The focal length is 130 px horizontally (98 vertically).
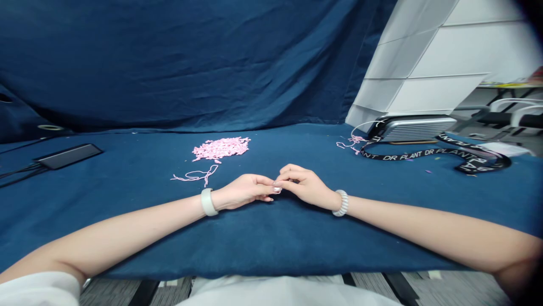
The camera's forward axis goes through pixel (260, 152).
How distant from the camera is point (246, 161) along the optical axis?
0.420 meters

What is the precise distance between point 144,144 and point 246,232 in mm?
616

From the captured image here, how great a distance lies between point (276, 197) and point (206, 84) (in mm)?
626

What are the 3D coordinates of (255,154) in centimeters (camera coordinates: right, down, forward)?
(-1.7, 1.0, 45.0)

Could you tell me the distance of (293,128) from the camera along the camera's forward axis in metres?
0.679

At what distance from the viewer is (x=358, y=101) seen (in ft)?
1.934

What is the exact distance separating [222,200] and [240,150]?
0.270 m

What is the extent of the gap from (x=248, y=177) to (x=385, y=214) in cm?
23.3

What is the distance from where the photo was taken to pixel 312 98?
1.990ft

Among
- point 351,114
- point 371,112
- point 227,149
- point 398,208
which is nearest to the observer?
point 398,208

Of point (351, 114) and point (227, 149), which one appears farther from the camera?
point (351, 114)

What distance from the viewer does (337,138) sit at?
545 millimetres

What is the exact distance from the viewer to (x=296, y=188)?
0.788 feet

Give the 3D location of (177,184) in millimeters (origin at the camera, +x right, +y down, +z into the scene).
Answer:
(-213, 106, 339)

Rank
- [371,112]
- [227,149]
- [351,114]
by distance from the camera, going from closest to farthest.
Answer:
1. [227,149]
2. [371,112]
3. [351,114]

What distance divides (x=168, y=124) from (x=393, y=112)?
3.196 ft

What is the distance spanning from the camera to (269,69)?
519 mm

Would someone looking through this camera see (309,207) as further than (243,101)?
No

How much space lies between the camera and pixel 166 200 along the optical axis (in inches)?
11.93

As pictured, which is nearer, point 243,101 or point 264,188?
point 264,188

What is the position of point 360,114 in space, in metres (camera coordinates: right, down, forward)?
(0.449, -0.229, 0.600)

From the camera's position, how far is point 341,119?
2.213 feet

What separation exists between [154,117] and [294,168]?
30.36 inches
